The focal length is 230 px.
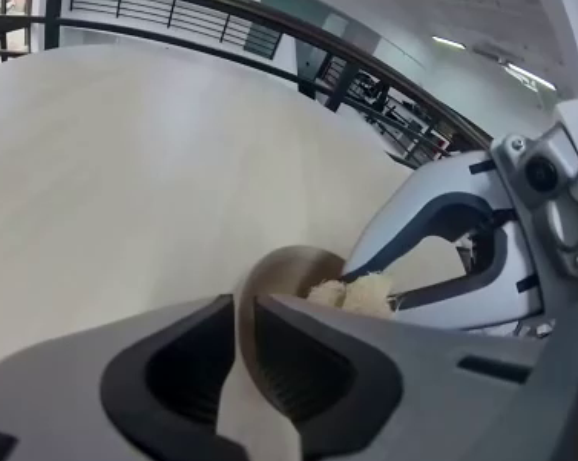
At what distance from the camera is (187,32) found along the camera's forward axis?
4.195 m

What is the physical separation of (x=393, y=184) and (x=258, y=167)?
0.346 m

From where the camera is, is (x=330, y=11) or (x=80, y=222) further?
(x=330, y=11)

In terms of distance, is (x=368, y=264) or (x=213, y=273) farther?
(x=213, y=273)

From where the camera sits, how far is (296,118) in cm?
50.2

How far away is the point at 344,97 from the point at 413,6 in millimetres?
6937

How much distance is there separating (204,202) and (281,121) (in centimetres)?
31.0

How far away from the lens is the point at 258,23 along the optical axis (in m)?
0.662

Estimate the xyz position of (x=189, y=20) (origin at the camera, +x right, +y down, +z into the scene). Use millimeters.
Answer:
(-2351, -5265, 3952)

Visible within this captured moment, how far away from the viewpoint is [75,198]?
0.501 ft

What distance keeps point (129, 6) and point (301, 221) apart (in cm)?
714.9

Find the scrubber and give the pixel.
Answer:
[359,291]

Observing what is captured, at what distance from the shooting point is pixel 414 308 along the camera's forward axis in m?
0.126

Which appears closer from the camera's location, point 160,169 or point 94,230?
point 94,230

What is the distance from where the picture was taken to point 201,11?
3.738 metres

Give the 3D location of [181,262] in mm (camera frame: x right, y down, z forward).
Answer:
(-86, 29, 177)

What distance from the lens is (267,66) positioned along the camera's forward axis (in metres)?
0.809

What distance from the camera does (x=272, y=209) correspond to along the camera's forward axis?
268 mm
